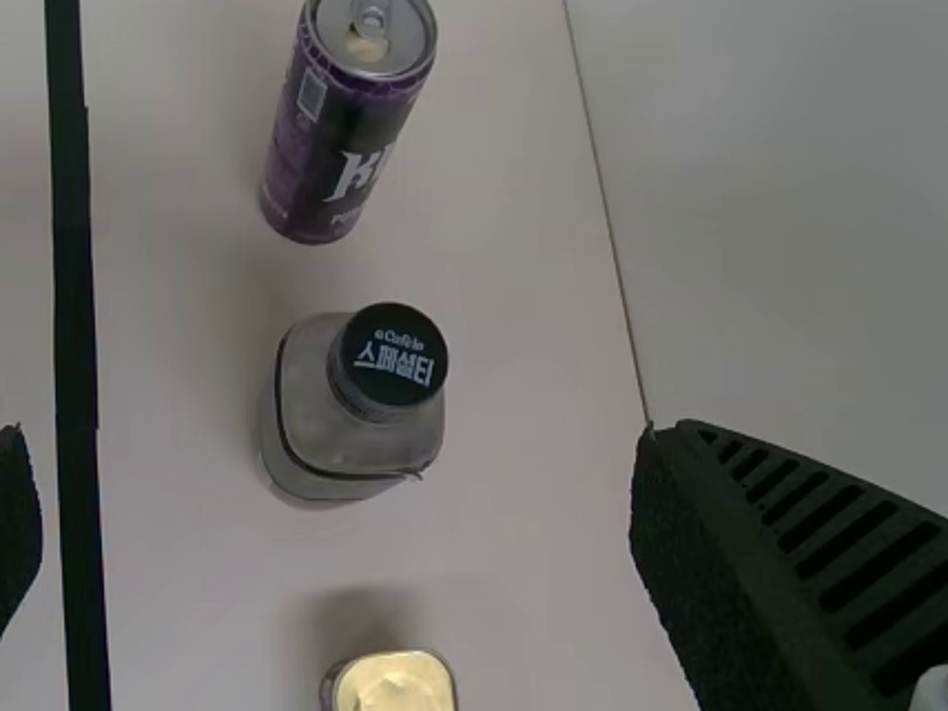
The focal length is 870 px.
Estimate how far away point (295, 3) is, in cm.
52.1
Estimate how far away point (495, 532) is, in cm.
46.4
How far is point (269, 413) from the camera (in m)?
0.360
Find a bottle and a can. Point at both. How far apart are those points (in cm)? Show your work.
Bottle: at (355, 404), depth ~ 29.8 cm
Can: at (364, 49), depth ~ 34.6 cm
Difference in the image plane ~ 14.1 cm
Depth difference = 34.6 - 29.8 = 4.8 cm
Straight-line distance = sqrt(difference in the image plane**2 + depth difference**2) = sqrt(14.1**2 + 4.8**2) = 14.9 cm
